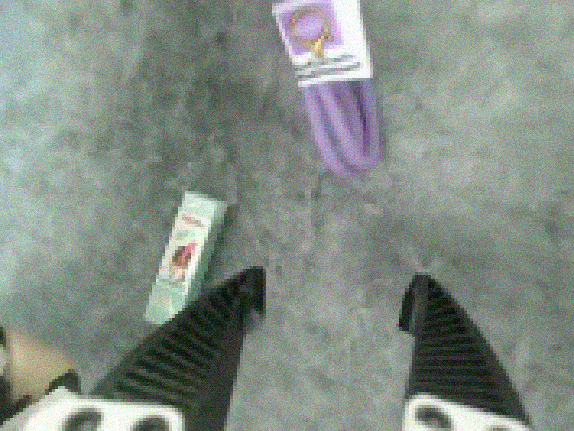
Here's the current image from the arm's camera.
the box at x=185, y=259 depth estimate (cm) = 18.2
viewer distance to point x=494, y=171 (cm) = 17.3
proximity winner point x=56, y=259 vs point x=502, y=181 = point x=502, y=181
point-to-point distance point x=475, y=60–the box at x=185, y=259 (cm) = 15.5
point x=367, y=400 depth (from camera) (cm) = 17.8
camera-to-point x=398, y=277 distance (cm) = 17.7
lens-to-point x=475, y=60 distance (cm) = 17.6
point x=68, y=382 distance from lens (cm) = 19.4
